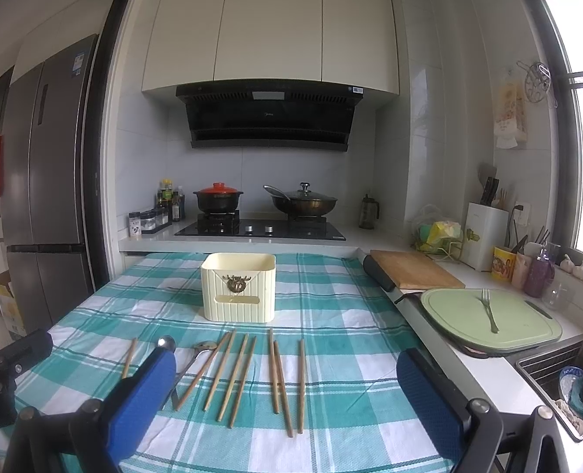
d_depth(pixel (x=274, y=222), pixel (x=108, y=115)) - 63.4 centimetres
the fork depth value - 51.5 centimetres
pixel of the wooden cutting board - (x=414, y=268)
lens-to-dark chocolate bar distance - Dark chocolate bar not found
holder pixel - (x=238, y=286)
camera depth of pixel (x=302, y=401) - 34.5 centimetres
chopsticks in frame - Yep
